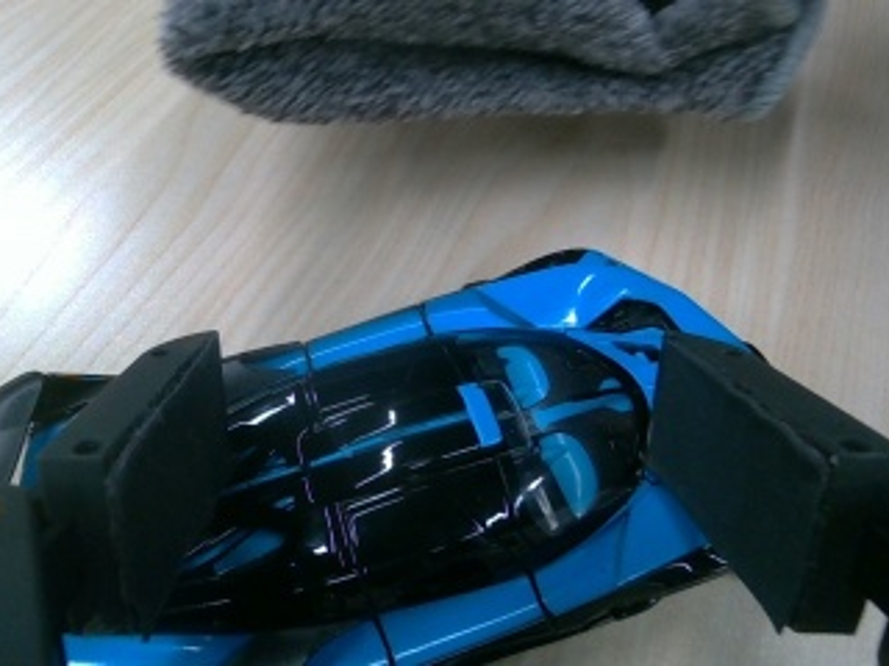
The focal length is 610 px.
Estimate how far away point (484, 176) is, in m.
0.17
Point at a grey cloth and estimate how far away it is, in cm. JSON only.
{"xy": [312, 62], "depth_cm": 13.5}
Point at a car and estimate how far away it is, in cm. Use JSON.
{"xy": [448, 523], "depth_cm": 9.2}
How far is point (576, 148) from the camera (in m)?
0.18
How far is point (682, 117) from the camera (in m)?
0.18
